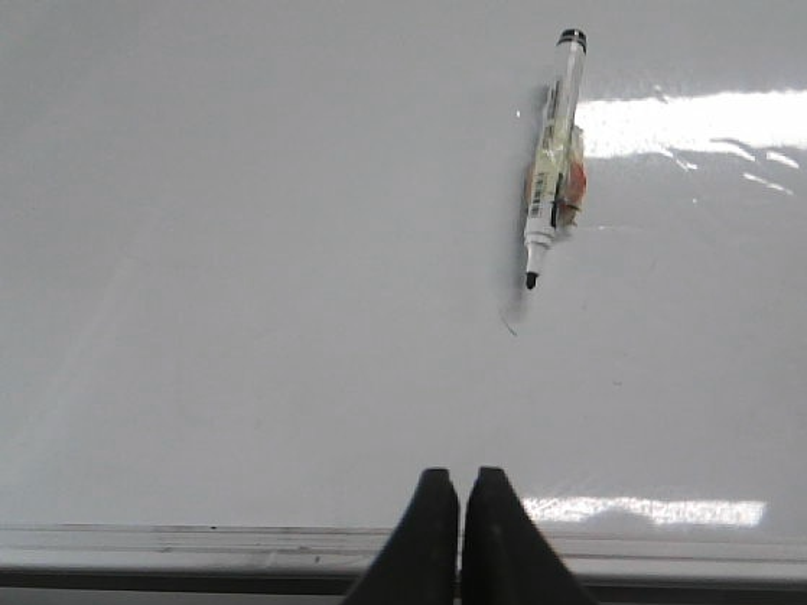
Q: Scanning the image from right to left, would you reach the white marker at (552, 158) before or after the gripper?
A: Before.
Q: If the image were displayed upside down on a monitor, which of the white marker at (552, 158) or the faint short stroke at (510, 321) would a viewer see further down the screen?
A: The white marker.
